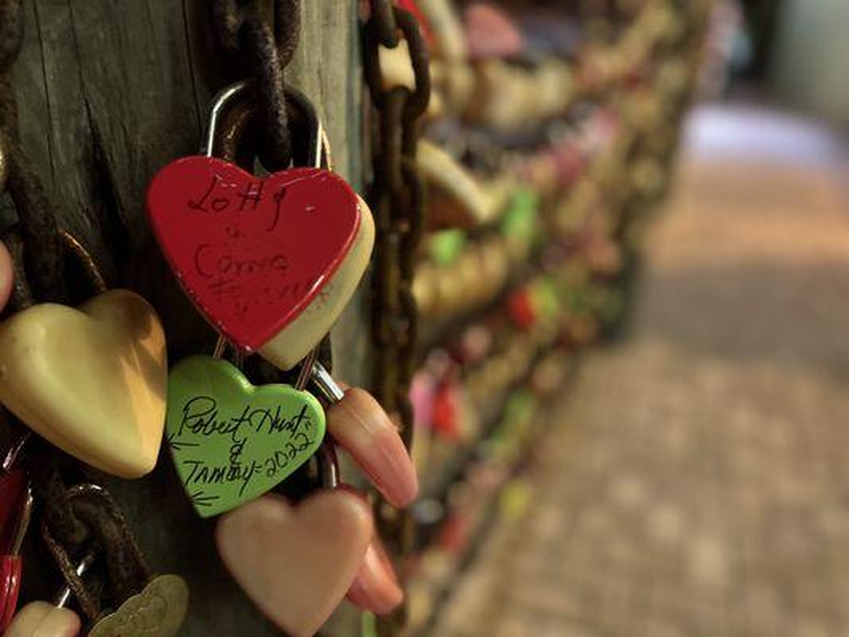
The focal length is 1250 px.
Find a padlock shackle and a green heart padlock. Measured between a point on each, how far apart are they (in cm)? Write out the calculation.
Padlock shackle: pixel (292, 99), depth ~ 27.3 cm
Green heart padlock: pixel (236, 433), depth ~ 28.2 cm
Offset in the image plane ~ 7.5 cm
Depth offset = 28.2 - 27.3 = 0.9 cm
Straight-line distance = sqrt(offset in the image plane**2 + depth offset**2) = sqrt(7.5**2 + 0.9**2) = 7.6 cm
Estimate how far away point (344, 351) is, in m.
0.336
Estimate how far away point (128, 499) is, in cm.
29.2
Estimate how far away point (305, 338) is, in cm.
26.7
